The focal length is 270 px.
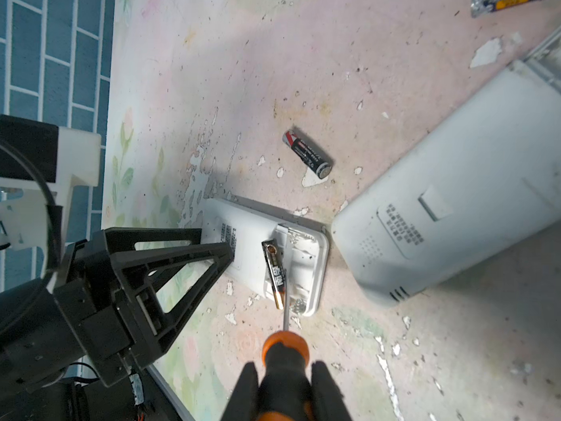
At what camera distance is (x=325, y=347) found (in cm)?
17.1

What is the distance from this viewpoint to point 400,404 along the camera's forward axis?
0.14 metres

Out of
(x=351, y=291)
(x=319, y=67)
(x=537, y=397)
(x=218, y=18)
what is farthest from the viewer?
(x=218, y=18)

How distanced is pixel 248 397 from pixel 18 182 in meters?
0.17

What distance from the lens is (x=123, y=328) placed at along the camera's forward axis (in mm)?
155

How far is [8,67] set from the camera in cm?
44.6

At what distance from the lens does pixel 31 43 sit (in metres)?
0.46

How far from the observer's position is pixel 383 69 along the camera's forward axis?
0.15m

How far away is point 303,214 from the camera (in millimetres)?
188

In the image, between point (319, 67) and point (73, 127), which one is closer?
point (319, 67)

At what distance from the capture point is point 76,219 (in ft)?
1.76

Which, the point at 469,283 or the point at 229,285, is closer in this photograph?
the point at 469,283

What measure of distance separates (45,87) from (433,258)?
0.64 m

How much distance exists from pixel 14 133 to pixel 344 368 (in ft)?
0.72

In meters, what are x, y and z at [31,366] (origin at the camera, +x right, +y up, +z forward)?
(-0.137, -0.080, 0.144)

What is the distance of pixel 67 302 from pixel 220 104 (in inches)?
7.57

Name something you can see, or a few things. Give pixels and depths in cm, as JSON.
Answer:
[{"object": "orange-and-black screwdriver", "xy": [286, 389], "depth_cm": 7.3}, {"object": "batteries", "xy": [274, 274], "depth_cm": 18.0}, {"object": "larger white remote", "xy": [491, 171], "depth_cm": 10.6}]

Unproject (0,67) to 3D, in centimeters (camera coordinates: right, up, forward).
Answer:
(-44.5, 21.2, 43.8)
